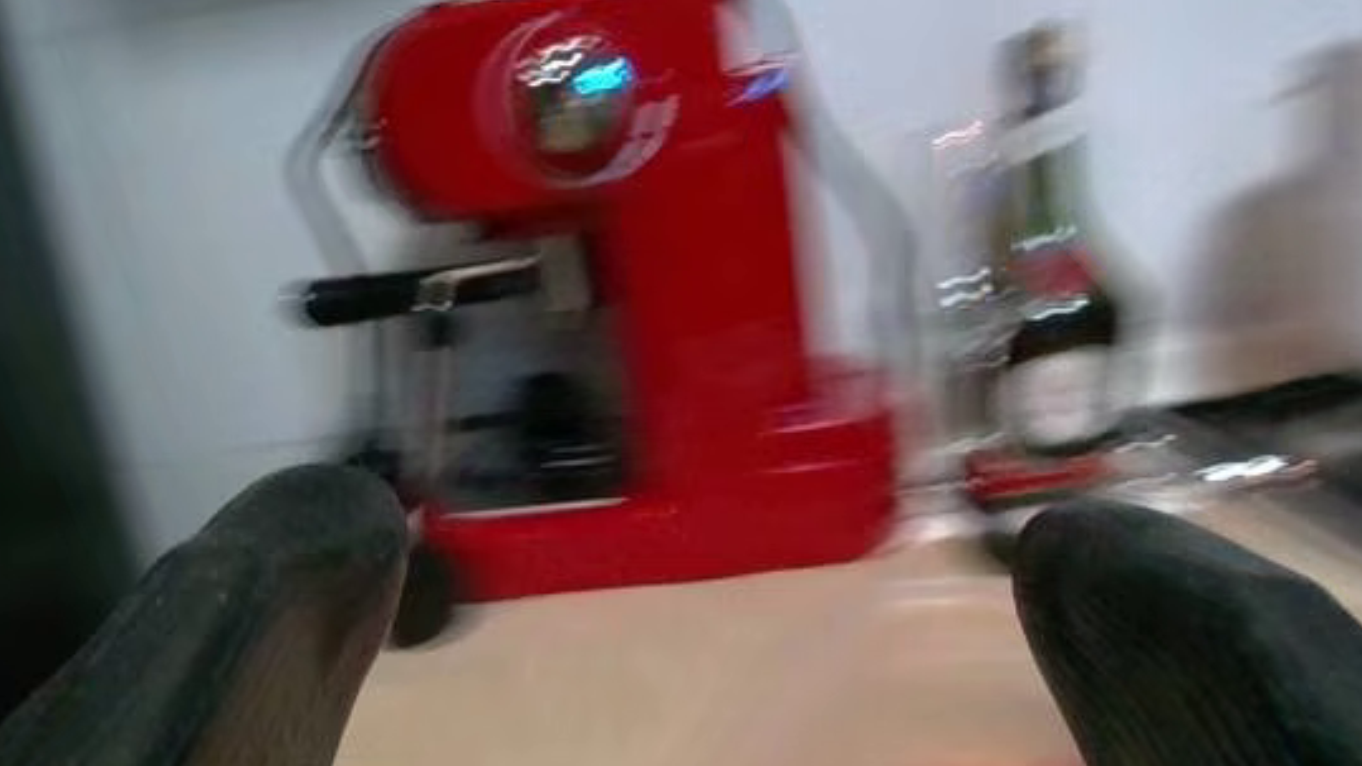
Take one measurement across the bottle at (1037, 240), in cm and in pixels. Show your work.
True size ~ 5.6 cm
Edge pixels: (994, 240), (1095, 240)
Size in the image = 1095 - 994 = 101 px
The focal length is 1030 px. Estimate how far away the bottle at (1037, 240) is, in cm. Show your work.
Depth = focal length * true size / size in the image = 1030 * 5.6 / 101 = 57.1 cm
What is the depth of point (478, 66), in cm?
45.6
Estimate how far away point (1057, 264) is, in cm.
56.7
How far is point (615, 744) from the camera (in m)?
0.371
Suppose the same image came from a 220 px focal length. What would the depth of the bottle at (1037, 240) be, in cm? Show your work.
Depth = focal length * true size / size in the image = 220 * 5.6 / 101 = 12.2 cm
